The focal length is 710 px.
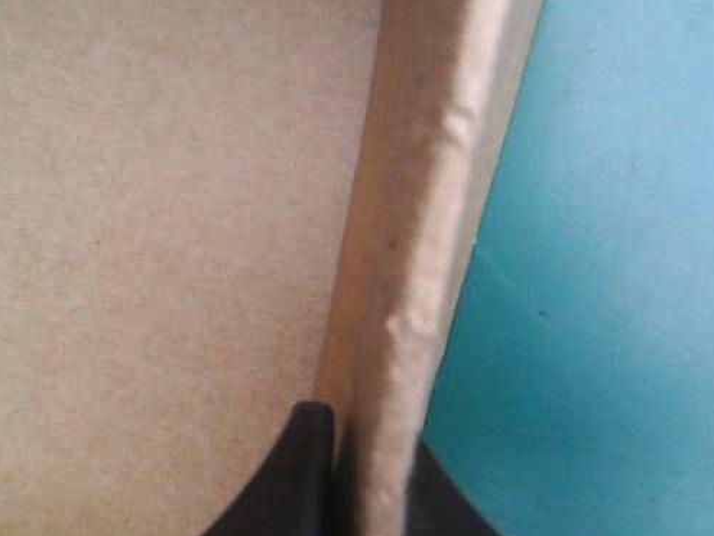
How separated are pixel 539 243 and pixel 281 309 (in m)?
0.069

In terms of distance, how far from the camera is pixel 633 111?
0.160m

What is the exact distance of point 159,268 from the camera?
19.7 centimetres

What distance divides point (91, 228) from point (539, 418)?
13.0 cm

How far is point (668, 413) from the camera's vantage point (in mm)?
160

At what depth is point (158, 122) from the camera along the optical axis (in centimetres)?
19.3

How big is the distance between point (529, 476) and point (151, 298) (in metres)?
0.109

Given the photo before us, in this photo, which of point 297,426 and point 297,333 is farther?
point 297,333

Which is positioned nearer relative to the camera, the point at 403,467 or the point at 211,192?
the point at 403,467

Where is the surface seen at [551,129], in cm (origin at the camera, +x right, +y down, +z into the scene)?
(4.4, -3.2, 16.4)

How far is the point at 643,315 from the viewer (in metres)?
0.161

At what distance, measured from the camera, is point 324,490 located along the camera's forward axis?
0.092 m

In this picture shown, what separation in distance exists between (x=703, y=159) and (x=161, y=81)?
5.30 inches

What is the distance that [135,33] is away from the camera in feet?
0.626

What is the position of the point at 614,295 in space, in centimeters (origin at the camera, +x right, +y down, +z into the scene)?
(5.8, 0.6, 16.2)

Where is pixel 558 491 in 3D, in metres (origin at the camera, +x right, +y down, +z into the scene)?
(0.046, 0.051, 0.166)

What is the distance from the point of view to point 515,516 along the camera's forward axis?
169 millimetres

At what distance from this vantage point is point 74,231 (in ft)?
0.664

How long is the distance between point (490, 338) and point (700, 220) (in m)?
0.052

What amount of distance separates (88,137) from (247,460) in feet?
0.326

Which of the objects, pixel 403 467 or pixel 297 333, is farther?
pixel 297 333
